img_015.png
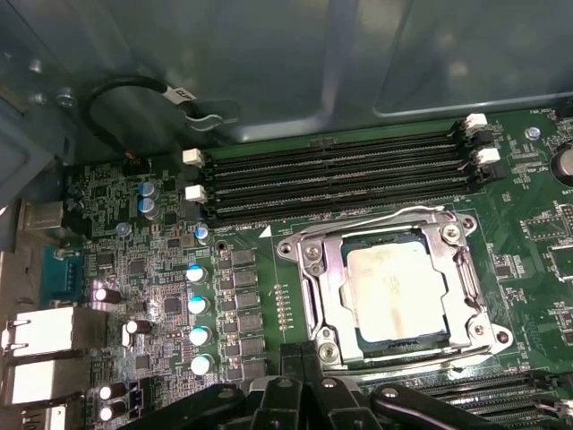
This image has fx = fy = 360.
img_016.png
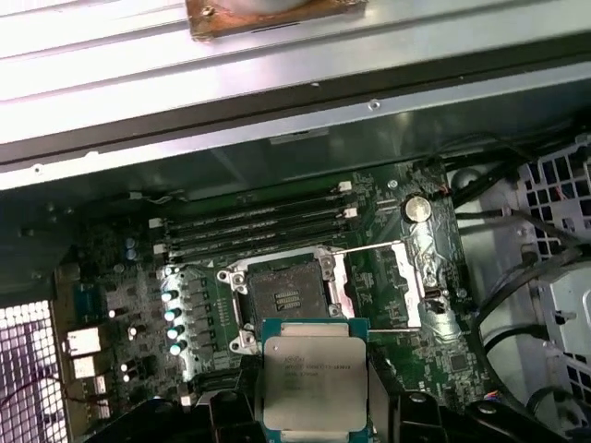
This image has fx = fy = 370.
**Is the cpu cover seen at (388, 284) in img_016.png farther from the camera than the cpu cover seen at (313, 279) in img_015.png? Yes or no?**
yes

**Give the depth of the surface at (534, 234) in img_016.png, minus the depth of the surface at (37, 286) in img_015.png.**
5.4 in

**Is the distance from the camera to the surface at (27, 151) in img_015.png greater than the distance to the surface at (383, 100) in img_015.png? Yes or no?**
no

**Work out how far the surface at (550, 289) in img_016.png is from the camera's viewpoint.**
8.1 in

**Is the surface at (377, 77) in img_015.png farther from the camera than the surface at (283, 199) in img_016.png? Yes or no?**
no

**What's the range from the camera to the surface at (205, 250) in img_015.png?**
7.1 in

